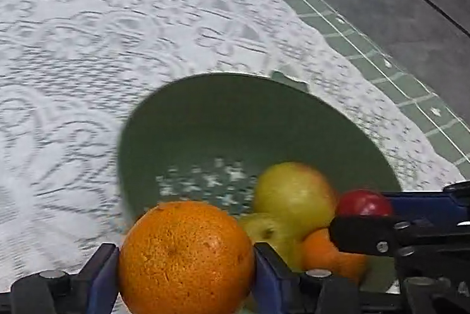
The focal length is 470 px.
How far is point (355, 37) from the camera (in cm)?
64.5
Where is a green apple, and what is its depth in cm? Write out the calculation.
Pixel: (262, 226)
Edges: (244, 216), (300, 255)
Span in pixels = √((300 − 244)² + (255 − 216)²) = 68 px
Actual span ≈ 4.2 cm
Depth = focal length × actual span / span in pixels = 470 × 4.2 / 68 = 29.0 cm
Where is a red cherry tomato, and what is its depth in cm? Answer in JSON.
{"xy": [357, 204], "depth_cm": 22.1}
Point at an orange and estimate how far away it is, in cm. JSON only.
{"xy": [185, 272], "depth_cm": 13.0}
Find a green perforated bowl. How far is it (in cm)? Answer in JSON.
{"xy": [203, 138], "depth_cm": 37.6}
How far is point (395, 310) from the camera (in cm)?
9.1
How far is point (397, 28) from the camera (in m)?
1.745
